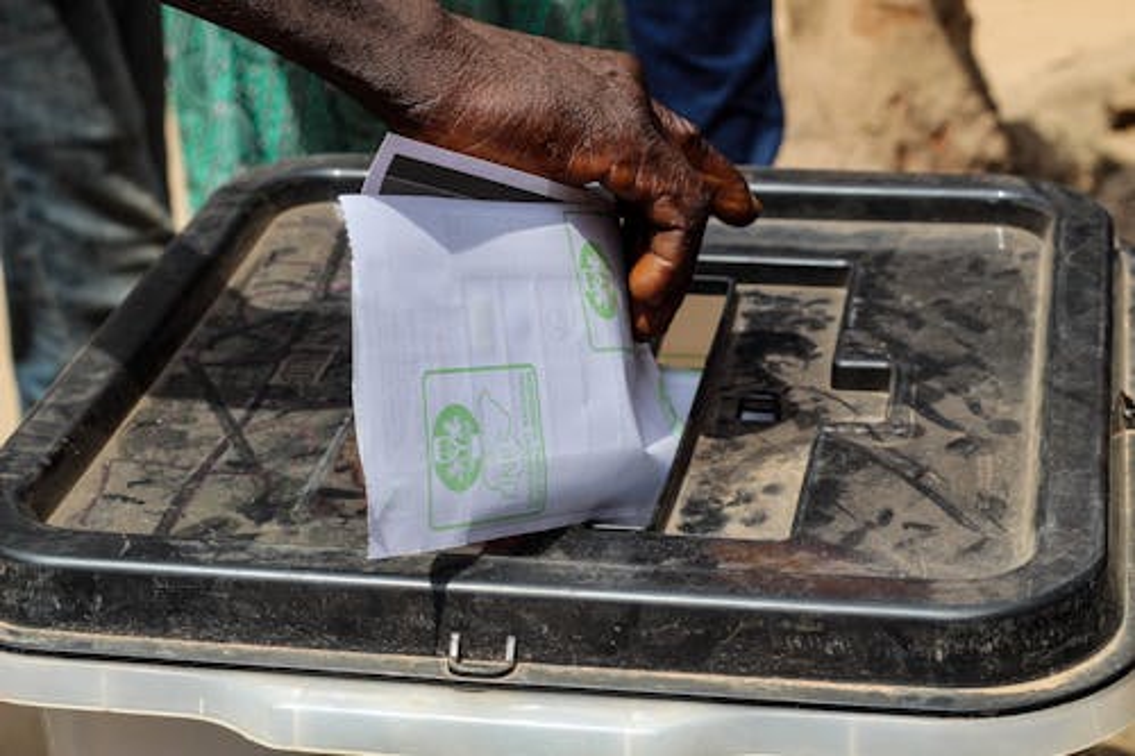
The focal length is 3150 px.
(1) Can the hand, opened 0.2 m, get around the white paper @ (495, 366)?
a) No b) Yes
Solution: b
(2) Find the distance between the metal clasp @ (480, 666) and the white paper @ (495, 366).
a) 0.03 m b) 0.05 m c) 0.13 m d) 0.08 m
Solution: c
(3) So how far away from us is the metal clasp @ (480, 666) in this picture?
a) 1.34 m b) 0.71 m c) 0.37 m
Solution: a
